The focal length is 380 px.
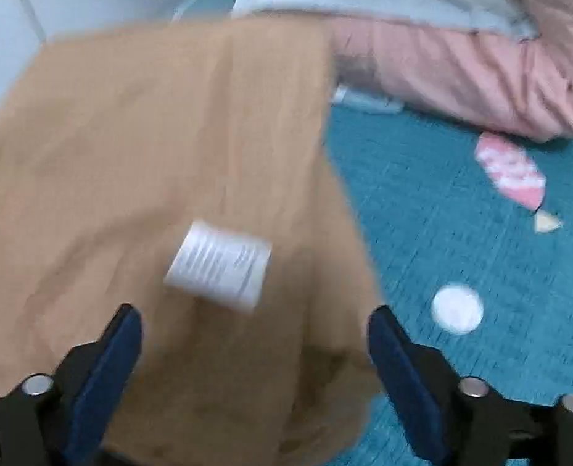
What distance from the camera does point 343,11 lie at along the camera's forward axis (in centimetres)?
38.7

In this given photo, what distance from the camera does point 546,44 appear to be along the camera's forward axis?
0.926 ft

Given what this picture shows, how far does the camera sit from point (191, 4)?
22.13 inches

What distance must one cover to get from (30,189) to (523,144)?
454 millimetres

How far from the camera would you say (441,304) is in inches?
10.99

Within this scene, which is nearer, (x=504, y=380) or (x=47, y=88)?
(x=47, y=88)

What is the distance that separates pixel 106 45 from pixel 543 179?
1.344 ft

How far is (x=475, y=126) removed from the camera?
15.32 inches

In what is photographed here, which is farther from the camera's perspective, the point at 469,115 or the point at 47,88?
the point at 469,115

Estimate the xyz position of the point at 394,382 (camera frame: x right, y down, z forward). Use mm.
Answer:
(29, 40, 93)

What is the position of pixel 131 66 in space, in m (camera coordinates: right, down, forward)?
(-0.084, -0.091, 0.181)

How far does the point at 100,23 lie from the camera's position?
53.6 centimetres

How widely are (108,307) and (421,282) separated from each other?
0.781ft

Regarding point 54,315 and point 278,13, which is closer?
point 54,315

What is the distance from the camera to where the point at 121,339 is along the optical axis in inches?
3.55

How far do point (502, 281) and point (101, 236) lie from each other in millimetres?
295

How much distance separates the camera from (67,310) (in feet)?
0.45

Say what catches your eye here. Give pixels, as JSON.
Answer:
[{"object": "white care label", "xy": [219, 265]}]
